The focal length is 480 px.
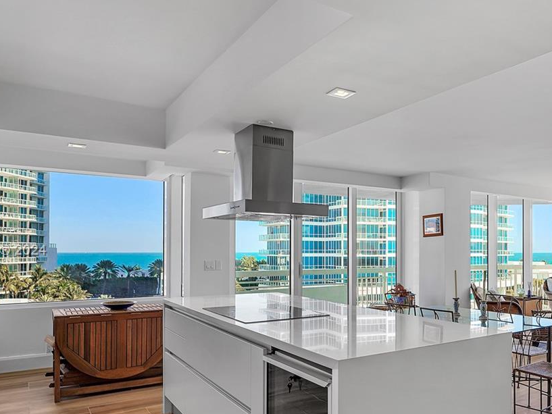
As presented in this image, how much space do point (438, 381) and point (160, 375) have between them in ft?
12.5

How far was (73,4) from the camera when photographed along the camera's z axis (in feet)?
8.76

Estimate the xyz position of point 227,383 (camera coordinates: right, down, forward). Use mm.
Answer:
(-250, 974, 2656)

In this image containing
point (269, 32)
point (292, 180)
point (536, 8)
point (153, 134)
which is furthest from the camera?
point (153, 134)

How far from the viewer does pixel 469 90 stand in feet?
10.9

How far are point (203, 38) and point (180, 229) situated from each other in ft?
11.1

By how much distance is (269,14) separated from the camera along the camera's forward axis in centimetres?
251

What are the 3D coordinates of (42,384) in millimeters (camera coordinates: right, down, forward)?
(-2169, 1728, 5002)

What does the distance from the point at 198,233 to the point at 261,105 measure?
2.94 m

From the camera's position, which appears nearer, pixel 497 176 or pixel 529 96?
pixel 529 96

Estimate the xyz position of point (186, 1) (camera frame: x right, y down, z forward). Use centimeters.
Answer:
(-39, -97, 253)

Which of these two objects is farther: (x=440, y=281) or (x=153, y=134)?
(x=440, y=281)

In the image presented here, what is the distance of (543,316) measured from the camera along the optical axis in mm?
4894

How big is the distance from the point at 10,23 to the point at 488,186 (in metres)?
6.48

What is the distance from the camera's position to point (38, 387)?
4.89 metres

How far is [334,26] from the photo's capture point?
1.94m

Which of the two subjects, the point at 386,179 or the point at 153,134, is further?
the point at 386,179

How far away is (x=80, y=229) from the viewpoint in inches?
237

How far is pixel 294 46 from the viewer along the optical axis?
2.23 meters

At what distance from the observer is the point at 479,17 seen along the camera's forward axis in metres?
1.75

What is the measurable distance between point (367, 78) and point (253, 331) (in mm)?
1379

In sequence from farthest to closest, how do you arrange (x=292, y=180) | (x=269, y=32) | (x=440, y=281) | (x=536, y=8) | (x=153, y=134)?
(x=440, y=281) > (x=153, y=134) > (x=292, y=180) > (x=269, y=32) > (x=536, y=8)

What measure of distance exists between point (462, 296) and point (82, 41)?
18.7 ft
